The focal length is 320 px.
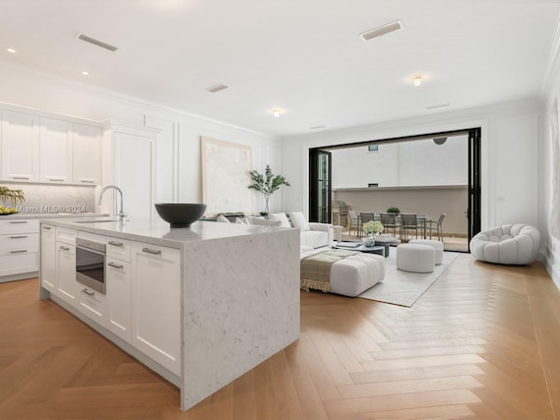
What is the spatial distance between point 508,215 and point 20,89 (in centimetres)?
813

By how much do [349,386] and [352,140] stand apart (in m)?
6.67

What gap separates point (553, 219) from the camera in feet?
14.2

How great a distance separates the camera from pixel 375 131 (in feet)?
24.1

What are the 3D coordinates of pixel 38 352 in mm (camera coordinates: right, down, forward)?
(-1631, 965, 2112)

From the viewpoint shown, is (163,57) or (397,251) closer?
(163,57)

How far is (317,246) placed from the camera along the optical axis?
6812mm

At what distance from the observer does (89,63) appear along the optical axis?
162 inches

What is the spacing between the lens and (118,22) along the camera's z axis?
3179mm

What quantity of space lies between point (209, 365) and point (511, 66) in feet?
17.0

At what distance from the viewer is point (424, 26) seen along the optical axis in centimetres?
330

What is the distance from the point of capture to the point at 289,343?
2.28 m

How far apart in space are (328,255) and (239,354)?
7.52 feet

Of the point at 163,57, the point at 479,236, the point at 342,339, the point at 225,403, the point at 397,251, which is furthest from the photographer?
the point at 479,236

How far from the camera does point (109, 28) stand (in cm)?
329

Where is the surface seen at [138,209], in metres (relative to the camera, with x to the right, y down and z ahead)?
(-2.33, -0.02, 5.17)

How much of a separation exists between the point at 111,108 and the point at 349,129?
5.14 meters

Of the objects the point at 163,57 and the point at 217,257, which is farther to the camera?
the point at 163,57

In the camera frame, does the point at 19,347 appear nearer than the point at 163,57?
Yes

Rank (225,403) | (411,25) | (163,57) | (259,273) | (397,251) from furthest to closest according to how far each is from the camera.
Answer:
(397,251), (163,57), (411,25), (259,273), (225,403)

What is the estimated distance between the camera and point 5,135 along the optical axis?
13.0 feet

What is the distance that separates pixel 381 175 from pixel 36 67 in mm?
9941

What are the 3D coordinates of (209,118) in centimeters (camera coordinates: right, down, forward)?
(-153, -197, 679)
